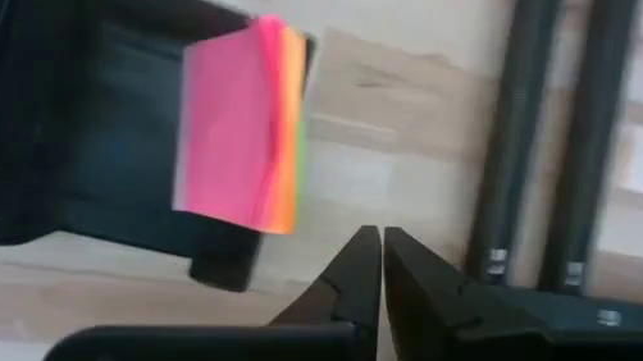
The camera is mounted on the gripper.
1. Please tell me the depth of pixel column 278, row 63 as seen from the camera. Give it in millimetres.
139 mm
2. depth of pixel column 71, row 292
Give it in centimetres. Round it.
20 cm
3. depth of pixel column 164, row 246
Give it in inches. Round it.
8 in
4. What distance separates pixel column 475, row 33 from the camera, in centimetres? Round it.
23 cm
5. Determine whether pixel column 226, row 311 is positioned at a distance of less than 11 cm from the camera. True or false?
false
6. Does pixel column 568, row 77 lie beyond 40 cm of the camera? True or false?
false
